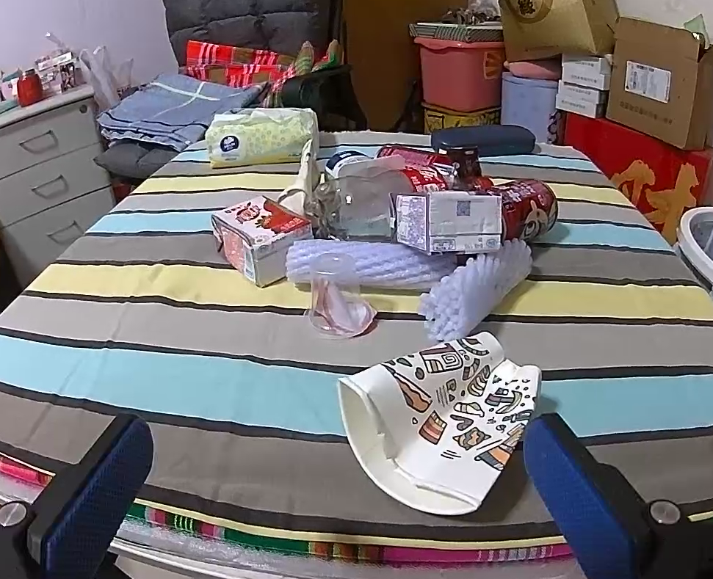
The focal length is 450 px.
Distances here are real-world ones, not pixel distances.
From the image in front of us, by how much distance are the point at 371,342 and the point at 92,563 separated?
0.21m

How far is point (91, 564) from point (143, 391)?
0.17 meters

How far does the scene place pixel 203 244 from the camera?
363 millimetres

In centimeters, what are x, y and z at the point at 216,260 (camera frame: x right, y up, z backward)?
(-10.9, 2.2, -34.1)

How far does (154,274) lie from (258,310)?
0.10 meters

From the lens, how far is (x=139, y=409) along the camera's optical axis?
0.21 metres

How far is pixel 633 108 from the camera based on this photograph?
32.76 inches

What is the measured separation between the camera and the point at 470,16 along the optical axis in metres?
1.08

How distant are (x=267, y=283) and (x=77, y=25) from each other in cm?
153.5

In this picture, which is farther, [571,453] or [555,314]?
[555,314]

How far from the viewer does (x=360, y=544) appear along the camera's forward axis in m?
0.16

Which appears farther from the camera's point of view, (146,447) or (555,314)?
(555,314)

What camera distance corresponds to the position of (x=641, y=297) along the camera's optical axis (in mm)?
291

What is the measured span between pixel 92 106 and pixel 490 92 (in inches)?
43.23

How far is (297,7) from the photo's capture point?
2.742 ft

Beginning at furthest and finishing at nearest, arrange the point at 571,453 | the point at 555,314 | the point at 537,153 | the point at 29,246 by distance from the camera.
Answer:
the point at 29,246 > the point at 537,153 > the point at 555,314 > the point at 571,453

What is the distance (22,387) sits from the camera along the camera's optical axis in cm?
22.0

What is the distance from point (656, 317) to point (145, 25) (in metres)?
1.71

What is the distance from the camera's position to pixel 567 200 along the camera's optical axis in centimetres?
43.2

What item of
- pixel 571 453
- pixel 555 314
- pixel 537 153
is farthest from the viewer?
pixel 537 153

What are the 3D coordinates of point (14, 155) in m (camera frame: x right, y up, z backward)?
(-0.915, 0.358, -0.914)

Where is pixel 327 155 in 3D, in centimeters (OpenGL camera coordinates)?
(-3.6, 16.7, -54.3)

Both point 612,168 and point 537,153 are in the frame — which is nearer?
point 537,153
